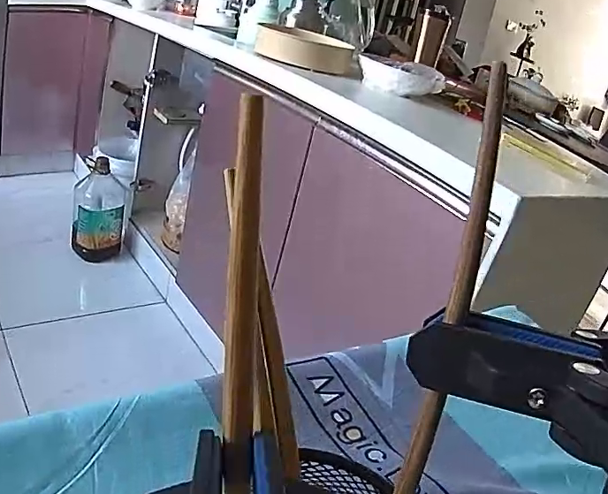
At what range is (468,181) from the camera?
0.685 metres

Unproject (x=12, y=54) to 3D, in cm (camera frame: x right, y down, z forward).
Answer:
(-110.9, -79.3, 182.5)

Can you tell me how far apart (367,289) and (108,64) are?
4.889 ft

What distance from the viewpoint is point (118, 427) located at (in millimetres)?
283

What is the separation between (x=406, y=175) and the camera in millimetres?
783

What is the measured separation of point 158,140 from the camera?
5.399ft

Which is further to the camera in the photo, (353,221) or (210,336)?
(210,336)

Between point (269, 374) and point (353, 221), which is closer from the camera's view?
point (269, 374)

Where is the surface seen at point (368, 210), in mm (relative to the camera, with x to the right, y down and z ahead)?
(102, -58, 858)

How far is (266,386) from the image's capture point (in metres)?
0.134

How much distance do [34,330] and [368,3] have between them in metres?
1.391

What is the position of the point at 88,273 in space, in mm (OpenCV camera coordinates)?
(-683, 77, 1638)

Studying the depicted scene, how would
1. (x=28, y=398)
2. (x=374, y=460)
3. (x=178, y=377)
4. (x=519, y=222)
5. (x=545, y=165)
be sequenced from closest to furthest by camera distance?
1. (x=374, y=460)
2. (x=519, y=222)
3. (x=545, y=165)
4. (x=28, y=398)
5. (x=178, y=377)

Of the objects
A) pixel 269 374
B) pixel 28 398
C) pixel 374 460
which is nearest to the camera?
pixel 269 374

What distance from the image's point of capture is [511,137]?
993mm

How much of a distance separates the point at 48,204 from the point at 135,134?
0.528 m

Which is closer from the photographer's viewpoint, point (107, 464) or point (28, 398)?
point (107, 464)

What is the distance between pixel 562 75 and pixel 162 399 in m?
5.251

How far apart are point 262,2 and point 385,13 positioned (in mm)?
2371

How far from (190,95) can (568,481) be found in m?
1.355

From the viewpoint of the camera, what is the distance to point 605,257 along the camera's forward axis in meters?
0.981

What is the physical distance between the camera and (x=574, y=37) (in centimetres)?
443.4

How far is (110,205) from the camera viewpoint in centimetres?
165.8
